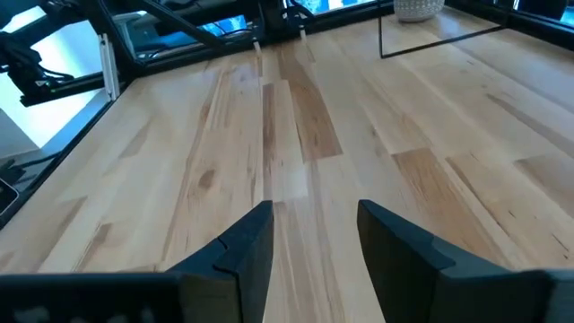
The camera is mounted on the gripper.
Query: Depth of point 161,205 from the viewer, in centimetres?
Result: 30.5
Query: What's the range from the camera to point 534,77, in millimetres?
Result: 339
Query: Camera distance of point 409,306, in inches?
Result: 2.7
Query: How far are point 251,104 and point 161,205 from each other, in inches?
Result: 8.2
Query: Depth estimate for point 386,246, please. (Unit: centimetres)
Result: 8.1
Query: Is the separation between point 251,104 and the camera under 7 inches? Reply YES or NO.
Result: NO
